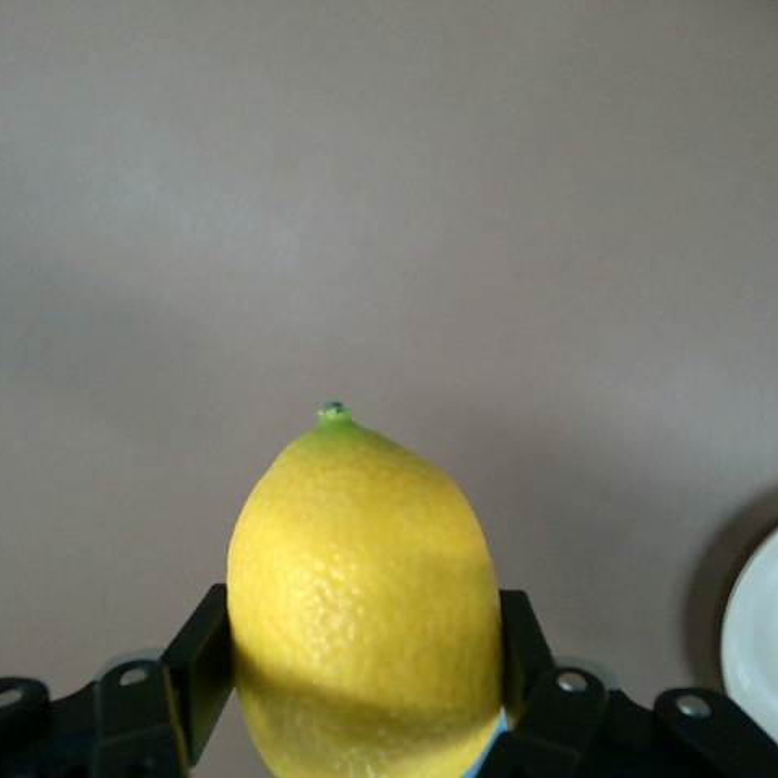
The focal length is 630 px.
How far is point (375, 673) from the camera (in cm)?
11.5
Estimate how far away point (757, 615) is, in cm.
40.3
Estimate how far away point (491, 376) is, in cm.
40.0
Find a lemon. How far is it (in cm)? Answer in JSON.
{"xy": [365, 607], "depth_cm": 11.8}
